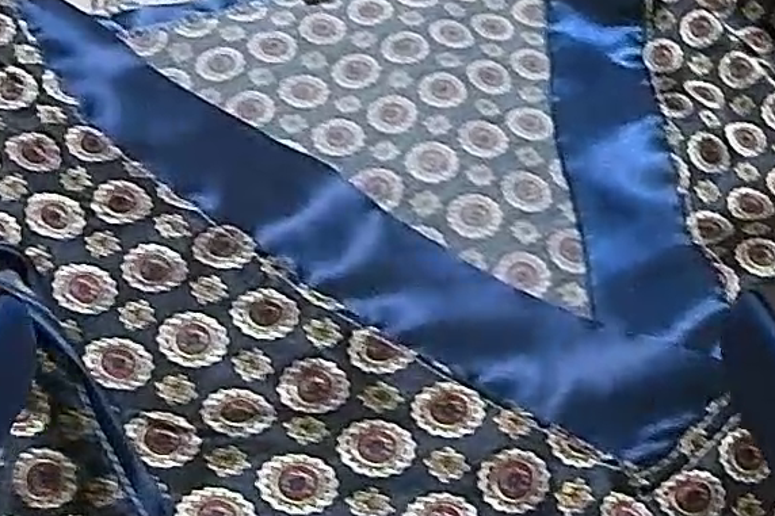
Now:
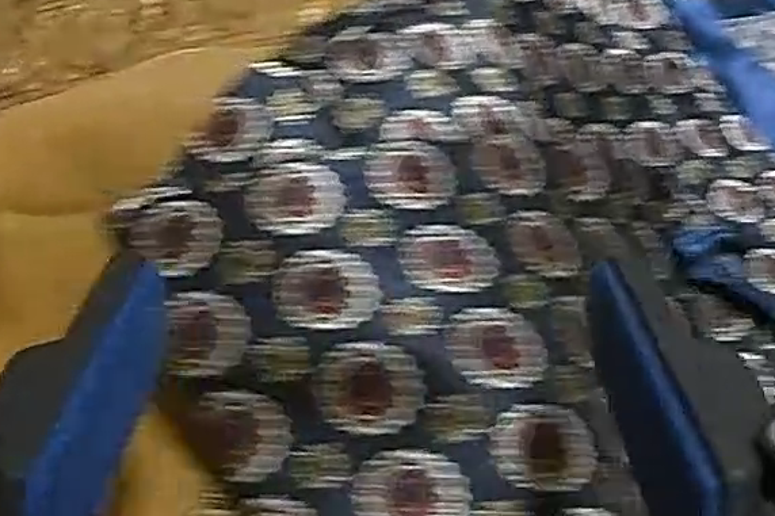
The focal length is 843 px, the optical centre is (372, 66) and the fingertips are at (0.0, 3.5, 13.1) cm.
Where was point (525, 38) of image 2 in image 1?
out of view
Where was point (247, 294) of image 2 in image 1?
out of view
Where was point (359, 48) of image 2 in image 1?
out of view
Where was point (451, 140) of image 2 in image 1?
out of view
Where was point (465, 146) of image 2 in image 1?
out of view
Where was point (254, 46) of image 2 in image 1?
out of view
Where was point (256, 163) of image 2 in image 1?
out of view
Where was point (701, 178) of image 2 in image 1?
[18, 193]
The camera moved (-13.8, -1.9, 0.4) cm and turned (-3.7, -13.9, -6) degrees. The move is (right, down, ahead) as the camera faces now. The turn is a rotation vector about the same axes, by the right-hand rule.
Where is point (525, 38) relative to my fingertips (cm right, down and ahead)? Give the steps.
In image 1: out of view, so can't triangulate
Depth ≈ 21.0 cm
Right of the camera = (x - centre x) · depth / focal length = (525 - 372) · 21.0 / 843 = 3.8 cm
Down from the camera = (y - centre y) · depth / focal length = (38 - 66) · 21.0 / 843 = -0.7 cm
Offset = (right, down, depth) - fingertips = (3.8, -0.7, 21.0) - (0.0, 3.5, 13.1) = (3.8, -4.2, 7.9) cm
Between the fingers? no
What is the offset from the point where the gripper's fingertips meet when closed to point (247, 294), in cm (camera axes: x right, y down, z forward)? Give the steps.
In image 1: out of view, so can't triangulate
Depth ≈ 13.8 cm
Right of the camera ≈ -2.1 cm
Down from the camera ≈ 3.9 cm
Offset = (right, down, depth) - fingertips = (-2.1, 3.9, 13.8) - (0.0, 3.5, 13.1) = (-2.1, 0.4, 0.7) cm
Between the fingers? maybe
